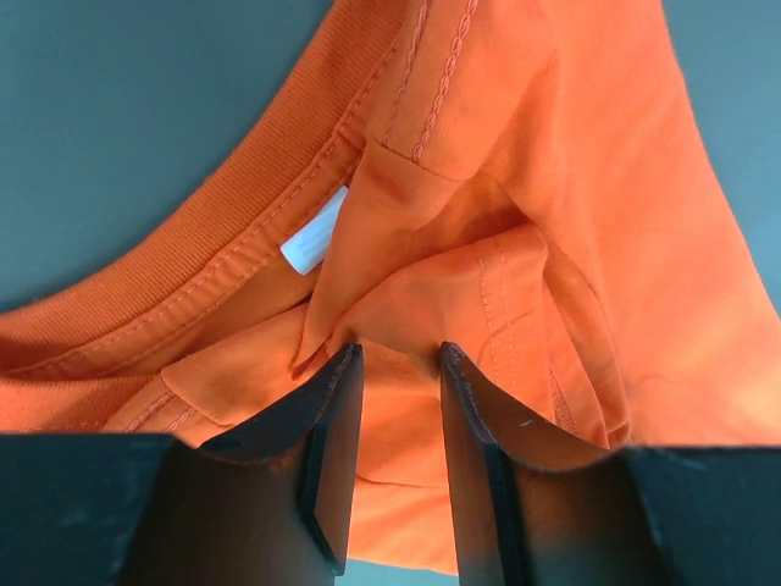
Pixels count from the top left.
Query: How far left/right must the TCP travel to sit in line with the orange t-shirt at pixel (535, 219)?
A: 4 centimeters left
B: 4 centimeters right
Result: B
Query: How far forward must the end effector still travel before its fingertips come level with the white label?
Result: 1 centimeter
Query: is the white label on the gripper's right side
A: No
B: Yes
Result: A
